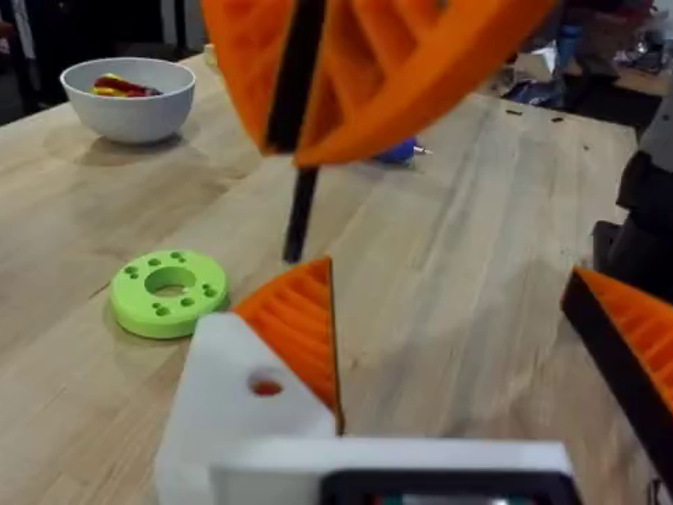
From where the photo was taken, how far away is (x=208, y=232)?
48.9 cm

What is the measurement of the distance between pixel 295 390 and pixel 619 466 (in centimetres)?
30.1

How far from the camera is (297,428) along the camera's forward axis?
117 millimetres

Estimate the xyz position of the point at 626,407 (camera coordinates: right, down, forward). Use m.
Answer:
(0.079, 0.042, 0.139)

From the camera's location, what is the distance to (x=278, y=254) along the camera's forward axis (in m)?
0.471

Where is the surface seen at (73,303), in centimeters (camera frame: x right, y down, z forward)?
(-20.4, 4.0, 39.3)

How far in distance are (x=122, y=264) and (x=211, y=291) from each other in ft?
0.325

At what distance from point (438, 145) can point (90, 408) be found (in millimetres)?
558

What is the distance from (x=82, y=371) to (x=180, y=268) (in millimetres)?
106

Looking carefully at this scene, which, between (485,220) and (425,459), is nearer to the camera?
(425,459)

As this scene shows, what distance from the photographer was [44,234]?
1.512 feet

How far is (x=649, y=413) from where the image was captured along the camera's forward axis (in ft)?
0.476

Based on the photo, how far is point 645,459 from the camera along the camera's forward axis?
33.5 cm

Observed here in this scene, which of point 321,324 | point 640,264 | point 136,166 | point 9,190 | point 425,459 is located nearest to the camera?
point 425,459

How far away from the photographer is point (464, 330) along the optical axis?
0.416 metres

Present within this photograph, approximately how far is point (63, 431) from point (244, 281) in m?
0.177

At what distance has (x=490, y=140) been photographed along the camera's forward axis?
754 millimetres

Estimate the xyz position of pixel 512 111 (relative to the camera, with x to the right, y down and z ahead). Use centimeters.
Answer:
(29.9, -23.9, 87.4)

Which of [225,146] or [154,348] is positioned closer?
[154,348]

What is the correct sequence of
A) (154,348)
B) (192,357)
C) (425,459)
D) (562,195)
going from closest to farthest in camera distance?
(425,459)
(192,357)
(154,348)
(562,195)

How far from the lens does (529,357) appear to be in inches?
15.69

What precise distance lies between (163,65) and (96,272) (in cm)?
35.5

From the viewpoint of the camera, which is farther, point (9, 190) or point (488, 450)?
point (9, 190)
